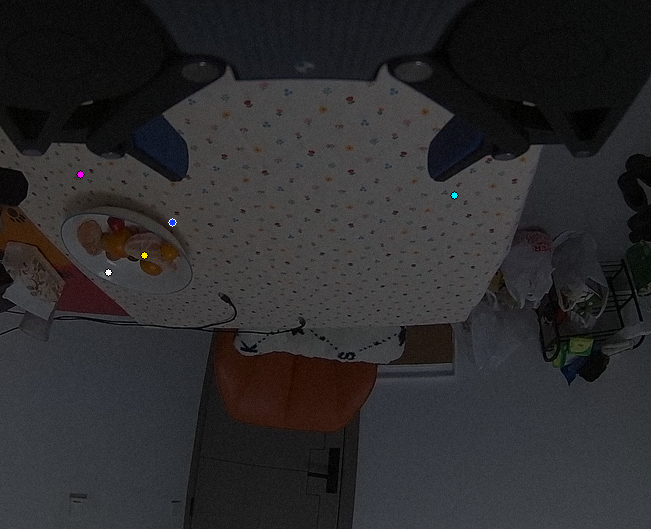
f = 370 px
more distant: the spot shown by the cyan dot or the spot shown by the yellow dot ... spot shown by the yellow dot
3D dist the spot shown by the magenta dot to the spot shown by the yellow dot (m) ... 0.14
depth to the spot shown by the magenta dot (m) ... 0.37
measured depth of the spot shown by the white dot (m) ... 0.51
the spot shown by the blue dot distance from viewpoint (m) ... 0.45
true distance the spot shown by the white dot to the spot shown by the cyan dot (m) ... 0.51
